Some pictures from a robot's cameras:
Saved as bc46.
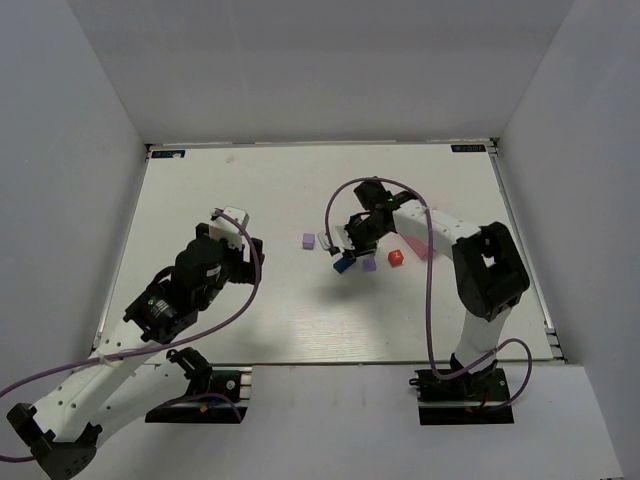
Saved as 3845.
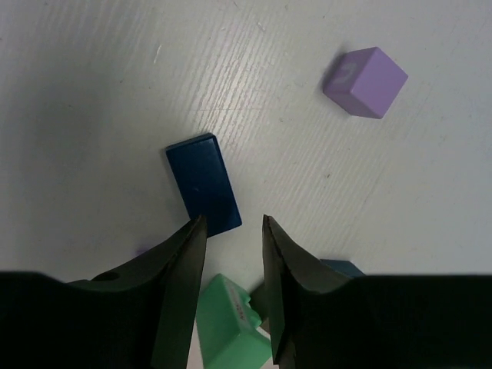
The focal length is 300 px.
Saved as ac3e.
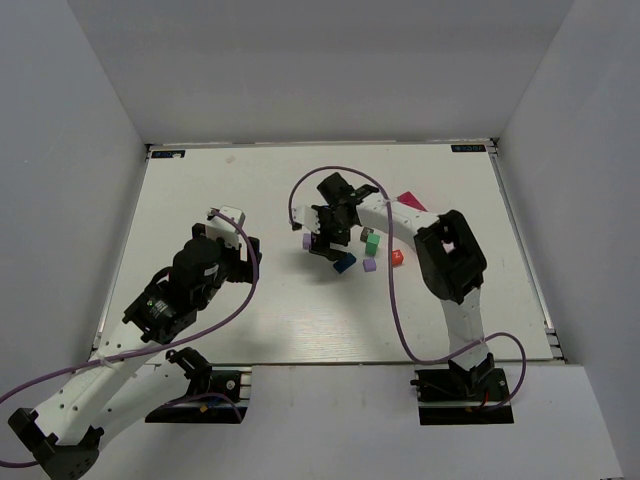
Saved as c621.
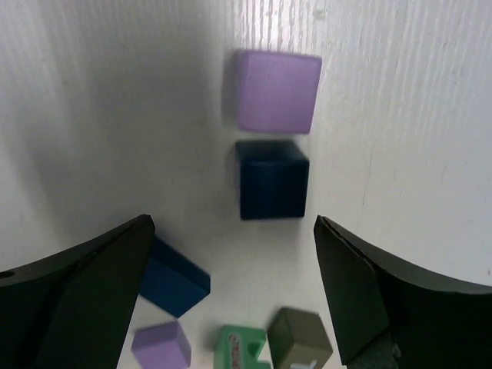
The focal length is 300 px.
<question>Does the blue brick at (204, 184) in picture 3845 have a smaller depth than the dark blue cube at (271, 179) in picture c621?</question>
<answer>nope</answer>
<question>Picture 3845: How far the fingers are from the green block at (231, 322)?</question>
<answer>~61 millimeters</answer>
